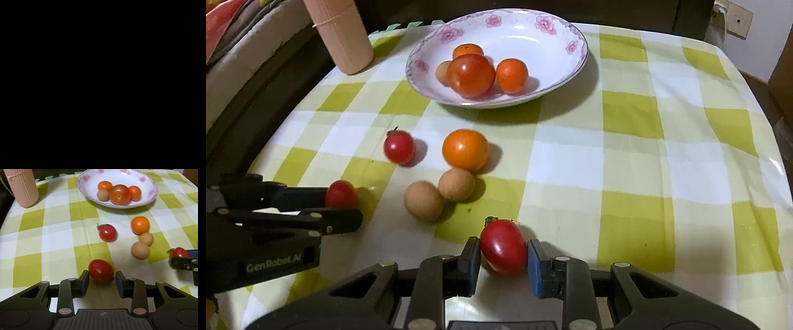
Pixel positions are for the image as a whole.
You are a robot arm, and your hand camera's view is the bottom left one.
Of the two, the tomato located at (101, 271) and the flowered plate located at (86, 175), which one is farther back?

the flowered plate

Of the two, the surface at (110, 289) and the surface at (76, 199), which one is farther back?

the surface at (76, 199)

Of the two, the surface at (178, 182) and the surface at (32, 222), which one is farther back?

the surface at (178, 182)

Of the two, the surface at (133, 220) and the surface at (119, 178), which one is farther back?

the surface at (119, 178)

What's the depth to the surface at (185, 198)?

277 millimetres

Distance, the flowered plate located at (86, 175) to the tomato located at (101, 271)?

247 millimetres

